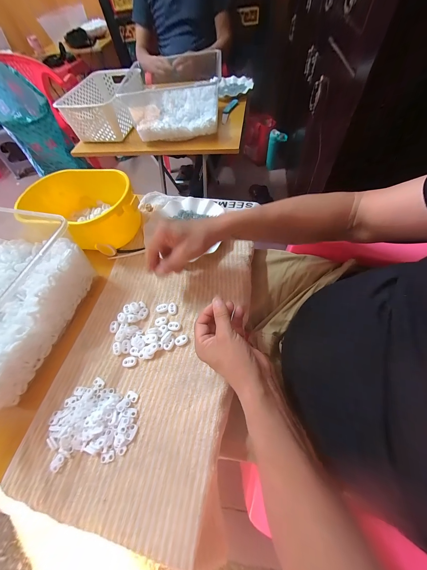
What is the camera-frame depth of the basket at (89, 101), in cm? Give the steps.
Edge pixels: (53, 105), (124, 106)
Real span parallel to the image plane ≈ 25.9 cm
Apparent span = √((124 - 53)² + (106 - 105)²) = 71 px
Focal length ≈ 200 px
Distance = focal length · real span / apparent span = 200 · 25.9 / 71 = 73.0 cm
